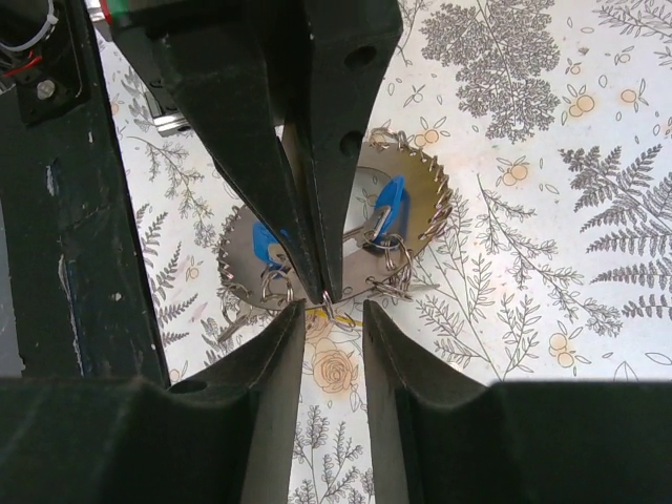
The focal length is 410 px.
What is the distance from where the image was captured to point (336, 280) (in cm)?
16.9

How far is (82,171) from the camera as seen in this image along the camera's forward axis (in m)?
0.35

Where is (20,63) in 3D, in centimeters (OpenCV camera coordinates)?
(-29.7, -18.2, 38.4)

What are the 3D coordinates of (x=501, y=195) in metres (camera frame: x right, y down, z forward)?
(0.104, -0.038, 0.258)

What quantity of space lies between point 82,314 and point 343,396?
217mm

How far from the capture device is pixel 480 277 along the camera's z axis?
251mm

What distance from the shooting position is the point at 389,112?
0.29m

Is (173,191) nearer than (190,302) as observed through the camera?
No

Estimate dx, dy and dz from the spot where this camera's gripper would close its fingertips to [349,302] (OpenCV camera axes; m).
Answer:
(0.010, 0.011, 0.119)

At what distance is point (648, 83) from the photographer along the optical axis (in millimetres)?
250

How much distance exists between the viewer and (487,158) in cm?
26.5

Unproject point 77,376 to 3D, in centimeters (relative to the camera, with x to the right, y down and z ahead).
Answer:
(-19.6, 9.0, 30.8)

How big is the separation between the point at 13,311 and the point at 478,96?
0.40 m

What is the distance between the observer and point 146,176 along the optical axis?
33.1cm

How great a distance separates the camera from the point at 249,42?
85 millimetres

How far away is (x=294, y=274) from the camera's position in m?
0.21

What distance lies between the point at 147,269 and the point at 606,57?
34.8 centimetres

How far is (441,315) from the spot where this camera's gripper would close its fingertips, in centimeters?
12.3

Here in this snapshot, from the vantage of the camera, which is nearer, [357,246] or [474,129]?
[357,246]

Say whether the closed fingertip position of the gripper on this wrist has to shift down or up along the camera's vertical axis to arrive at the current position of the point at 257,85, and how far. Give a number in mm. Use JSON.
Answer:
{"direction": "up", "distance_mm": 57}

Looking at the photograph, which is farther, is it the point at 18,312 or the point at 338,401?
the point at 18,312

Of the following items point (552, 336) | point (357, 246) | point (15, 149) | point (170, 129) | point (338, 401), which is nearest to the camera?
point (170, 129)

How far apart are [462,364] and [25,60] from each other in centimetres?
46.5

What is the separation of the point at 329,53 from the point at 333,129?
28 mm

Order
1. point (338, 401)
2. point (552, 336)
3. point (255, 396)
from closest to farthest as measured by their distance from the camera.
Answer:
1. point (255, 396)
2. point (552, 336)
3. point (338, 401)

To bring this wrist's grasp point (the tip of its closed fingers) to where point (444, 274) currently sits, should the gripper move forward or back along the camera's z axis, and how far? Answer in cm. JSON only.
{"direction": "forward", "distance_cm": 10.8}

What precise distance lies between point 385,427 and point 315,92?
0.257ft
